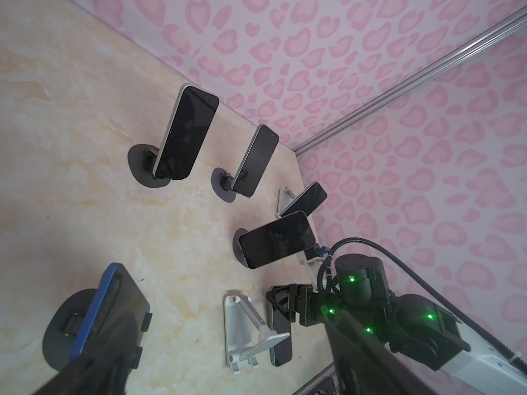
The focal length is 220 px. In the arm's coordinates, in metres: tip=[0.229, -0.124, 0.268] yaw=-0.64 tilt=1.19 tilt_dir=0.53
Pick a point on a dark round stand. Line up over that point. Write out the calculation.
Dark round stand: pixel (141, 157)
Spot straight below the gripper: (67, 339)
Gap right in the image ~ 0.024 m
Gap up in the image ~ 0.267 m
Image right, in the arm's axes = (cos(yaw), sin(yaw)) = (cos(-0.64), sin(-0.64)) = (0.802, -0.597)
Image up, in the arm's axes = (-sin(yaw), cos(yaw)) = (0.597, 0.802)
Move = gap right * image right + gap up * image up = 0.024 * (0.802, -0.597) + 0.267 * (0.597, 0.802) = (0.179, 0.200) m
Target = tip + move = (0.229, -0.124) + (0.179, 0.200) = (0.408, 0.076) m
Length of the move = sqrt(0.179**2 + 0.200**2) = 0.268 m
Lined up already (within 0.02 m)? 0.268 >= 0.02, so no
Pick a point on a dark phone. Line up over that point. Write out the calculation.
Dark phone: pixel (286, 236)
Spot straight below the gripper: (67, 339)
Gap right in the image ~ 0.296 m
Gap up in the image ~ 0.168 m
Image right, in the arm's axes = (cos(yaw), sin(yaw)) = (cos(-0.64), sin(-0.64)) = (0.802, -0.597)
Image up, in the arm's axes = (-sin(yaw), cos(yaw)) = (0.597, 0.802)
Move = gap right * image right + gap up * image up = 0.296 * (0.802, -0.597) + 0.168 * (0.597, 0.802) = (0.338, -0.042) m
Target = tip + move = (0.229, -0.124) + (0.338, -0.042) = (0.567, -0.166) m
Length of the move = sqrt(0.338**2 + (-0.042)**2) = 0.341 m
Lined up already (within 0.02 m)? 0.341 >= 0.02, so no
